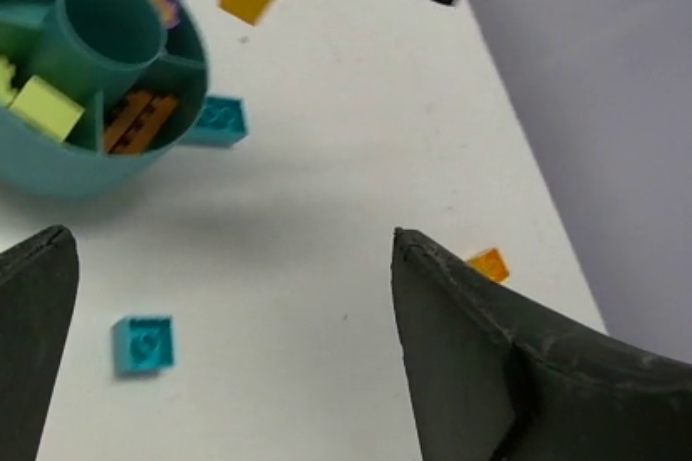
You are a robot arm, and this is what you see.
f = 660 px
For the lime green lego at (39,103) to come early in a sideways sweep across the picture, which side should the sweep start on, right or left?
Left.

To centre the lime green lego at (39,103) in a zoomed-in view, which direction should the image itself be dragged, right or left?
Right.

